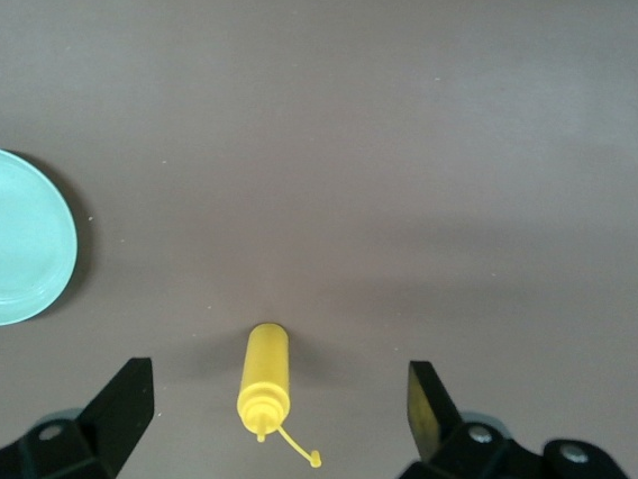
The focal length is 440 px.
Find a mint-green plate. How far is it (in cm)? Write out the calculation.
Pixel: (12, 224)
Edge pixels: (14, 155), (14, 322)
Size in pixels = 322 - 155 = 167 px
True size: about 18.4 cm
Depth = focal length * true size / size in pixels = 440 * 18.4 / 167 = 48.5 cm
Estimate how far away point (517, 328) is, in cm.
54.4
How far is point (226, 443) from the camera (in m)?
0.551
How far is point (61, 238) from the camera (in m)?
0.477
